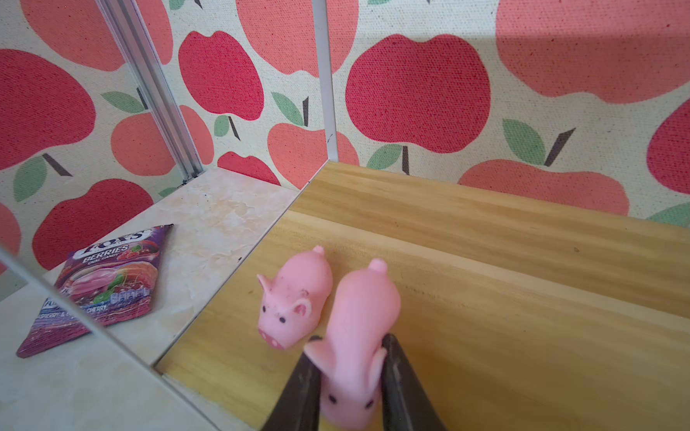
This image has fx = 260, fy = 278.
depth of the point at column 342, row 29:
32 cm
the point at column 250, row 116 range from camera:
47 cm
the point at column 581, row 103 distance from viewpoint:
26 cm
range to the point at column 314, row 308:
13 cm
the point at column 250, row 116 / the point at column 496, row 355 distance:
48 cm
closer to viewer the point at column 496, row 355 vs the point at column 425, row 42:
the point at column 496, row 355
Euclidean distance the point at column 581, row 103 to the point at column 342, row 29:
28 cm
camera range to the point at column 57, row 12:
38 cm
